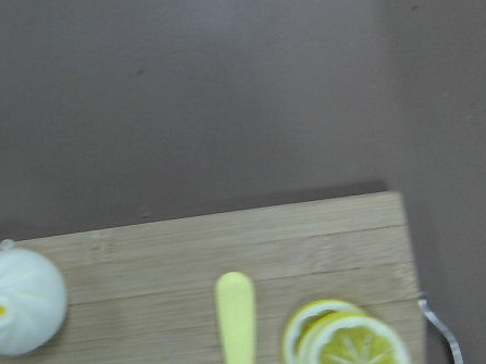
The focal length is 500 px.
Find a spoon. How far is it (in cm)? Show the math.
Position in the image: (234, 286)
Edges: (221, 344), (255, 341)
Apparent size = √((255 - 221)² + (344 - 341)²) = 34 px
Actual size ≈ 2.0 cm
Depth = focal length × actual size / apparent size = 500 × 2.0 / 34 = 29.4 cm
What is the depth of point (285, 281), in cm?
30.3
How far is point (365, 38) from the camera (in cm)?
33.0
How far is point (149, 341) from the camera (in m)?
0.303
